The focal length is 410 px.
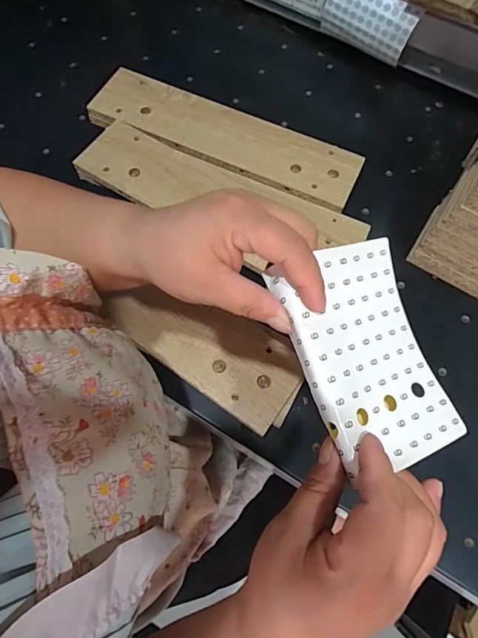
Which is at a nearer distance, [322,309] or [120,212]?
[322,309]

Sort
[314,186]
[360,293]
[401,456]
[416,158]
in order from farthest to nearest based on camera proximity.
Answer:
1. [416,158]
2. [314,186]
3. [360,293]
4. [401,456]

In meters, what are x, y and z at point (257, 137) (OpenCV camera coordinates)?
(0.025, -0.247, 0.560)

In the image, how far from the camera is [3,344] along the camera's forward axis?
23.4 cm

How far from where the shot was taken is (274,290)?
249 mm

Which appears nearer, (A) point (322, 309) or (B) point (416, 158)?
(A) point (322, 309)

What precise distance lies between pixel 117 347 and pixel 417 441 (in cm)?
21.3

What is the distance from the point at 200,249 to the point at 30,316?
11.8 centimetres

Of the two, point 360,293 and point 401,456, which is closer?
point 401,456

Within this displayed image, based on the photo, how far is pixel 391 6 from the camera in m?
0.556

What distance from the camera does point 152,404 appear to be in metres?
0.321

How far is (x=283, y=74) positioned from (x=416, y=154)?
247 millimetres

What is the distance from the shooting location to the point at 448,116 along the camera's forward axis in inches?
24.28

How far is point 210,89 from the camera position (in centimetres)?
63.8

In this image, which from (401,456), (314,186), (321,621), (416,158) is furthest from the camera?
(416,158)

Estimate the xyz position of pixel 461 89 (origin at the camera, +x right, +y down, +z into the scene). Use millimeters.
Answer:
(323, -334, 601)

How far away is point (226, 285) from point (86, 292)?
0.114 metres

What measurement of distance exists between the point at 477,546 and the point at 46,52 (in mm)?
873

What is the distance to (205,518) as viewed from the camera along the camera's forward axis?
0.478 metres

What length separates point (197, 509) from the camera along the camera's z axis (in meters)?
0.423

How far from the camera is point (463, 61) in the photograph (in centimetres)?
56.7

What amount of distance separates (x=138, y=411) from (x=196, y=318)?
178mm

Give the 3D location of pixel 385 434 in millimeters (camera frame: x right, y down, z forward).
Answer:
(84, 67, 239)
